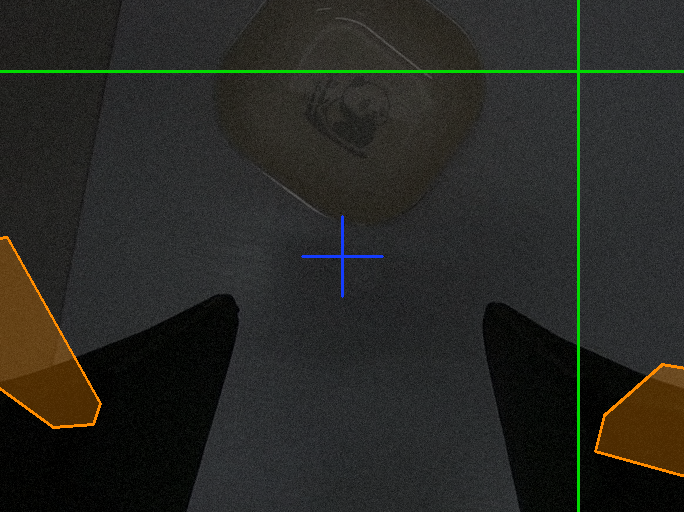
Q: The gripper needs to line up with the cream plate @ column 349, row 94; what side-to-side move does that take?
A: 13 millimeters to the left
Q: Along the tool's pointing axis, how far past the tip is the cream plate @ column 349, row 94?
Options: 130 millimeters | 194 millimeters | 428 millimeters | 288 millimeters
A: 194 millimeters
